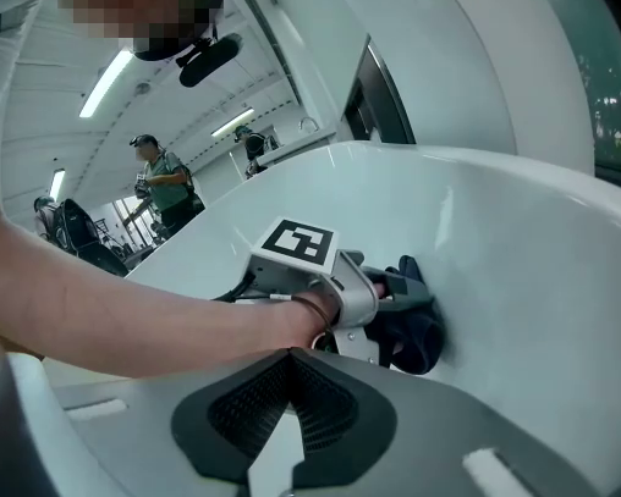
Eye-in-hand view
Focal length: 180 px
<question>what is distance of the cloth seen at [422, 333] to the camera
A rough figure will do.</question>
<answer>15 cm</answer>
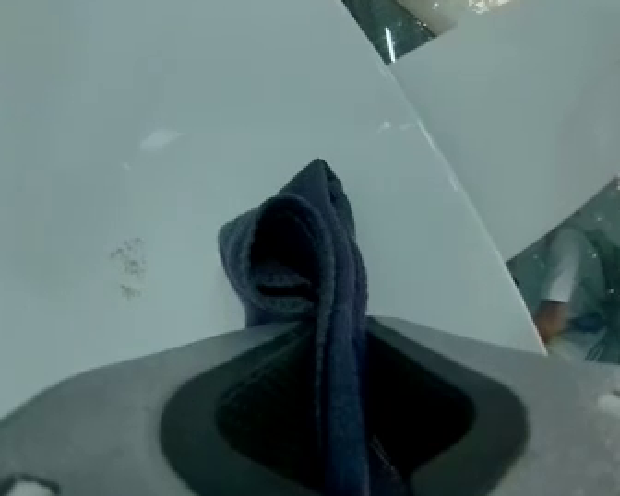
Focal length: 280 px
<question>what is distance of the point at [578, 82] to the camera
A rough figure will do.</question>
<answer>15 cm</answer>
